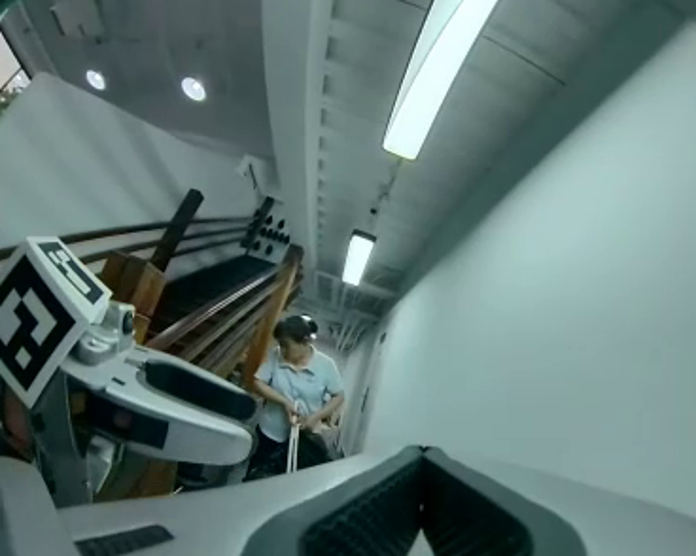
What's the camera's distance to point (x=477, y=335)? No need to be exact. Say it as you would aloud.
One hundred nine centimetres
Which has more distance from the camera: point (x=515, y=205) or point (x=343, y=53)?
Point (x=343, y=53)
Going by depth from the camera, is point (x=191, y=205) the nearer one relative to point (x=314, y=59)?
No
Distance, point (x=411, y=269) to point (x=191, y=205)? No need to be exact. Say it as you would aloud.
Two hundred sixty-eight centimetres
What's the distance to point (x=190, y=190) from the camera position? No need to be exact. Say it as you would aloud.
Three hundred twenty-five centimetres
Point (x=411, y=269) — depth? No need to be exact. Say it as you would aloud.
Three hundred sixteen centimetres
